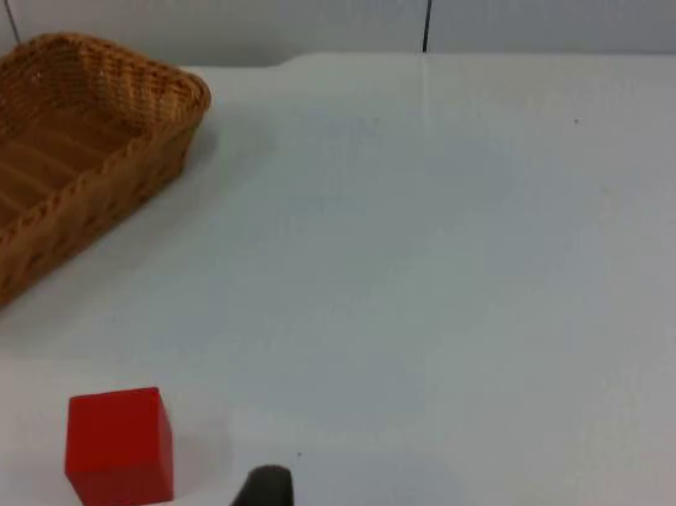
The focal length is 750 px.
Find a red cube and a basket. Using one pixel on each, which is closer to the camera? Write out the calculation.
Red cube: pixel (121, 450), depth ≈ 39.3 cm
Basket: pixel (81, 204), depth ≈ 51.4 cm
Depths: 39.3 < 51.4
Answer: red cube
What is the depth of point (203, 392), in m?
0.476
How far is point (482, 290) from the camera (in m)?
0.532
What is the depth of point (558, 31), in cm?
72.2
